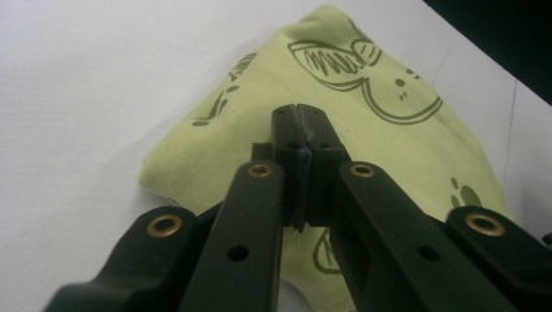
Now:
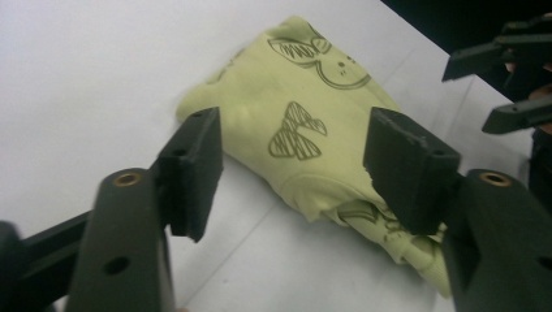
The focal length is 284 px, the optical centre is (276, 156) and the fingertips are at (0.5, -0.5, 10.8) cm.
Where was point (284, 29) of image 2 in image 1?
[311, 26]
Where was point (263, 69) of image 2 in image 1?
[284, 95]
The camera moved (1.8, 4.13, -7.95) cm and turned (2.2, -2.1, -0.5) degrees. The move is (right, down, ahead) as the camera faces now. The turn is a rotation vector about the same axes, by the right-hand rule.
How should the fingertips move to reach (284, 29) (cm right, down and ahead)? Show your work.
In image 1: (311, 26)
Lens distortion: small
With the camera's turn undone = (311, 26) rotated by (-2.2, 2.1, 0.5) degrees = (322, 39)
Disparity in x = 322 - 284 = 38 px
Pixels from centre = 322 - 276 = 46 px
Depth = (focal length * move right - pixels from centre * move ahead) / disparity = (284 * 1.8 - 46 * (-7.95)) / 38 = (511.2 - (-365.7)) / 38 = 876.9 / 38 = 23.1 cm
Right of the camera = (x - centre x) * depth / focal length = (284 - 276) * 23.1 / 284 = 0.7 cm
Down from the camera = (y - centre y) * depth / focal length = (29 - 156) * 23.1 / 284 = -10.3 cm
Offset = (right, down, depth) - fingertips = (0.7, -10.3, 23.1) - (0.5, -0.5, 10.8) = (0.2, -9.8, 12.3) cm
If I closed now, would that point be between the fingertips? no
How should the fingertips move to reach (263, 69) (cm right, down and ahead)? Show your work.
In image 1: (284, 95)
Lens distortion: small
With the camera's turn undone = (284, 95) rotated by (-2.2, 2.1, 0.5) degrees = (295, 106)
Disparity in y = 106 - 69 = 37 px
Pixels from centre = 106 - 156 = -50 px
Depth = (focal length * move down - pixels from centre * move ahead) / disparity = (284 * 4.13 - (-50) * (-7.95)) / 37 = (1172.92 - 397.5) / 37 = 775.42 / 37 = 21.0 cm
Right of the camera = (x - centre x) * depth / focal length = (263 - 276) * 21.0 / 284 = -1.0 cm
Down from the camera = (y - centre y) * depth / focal length = (69 - 156) * 21.0 / 284 = -6.4 cm
Offset = (right, down, depth) - fingertips = (-1.0, -6.4, 21.0) - (0.5, -0.5, 10.8) = (-1.5, -5.9, 10.2) cm
If I closed now, would that point be between the fingertips? no
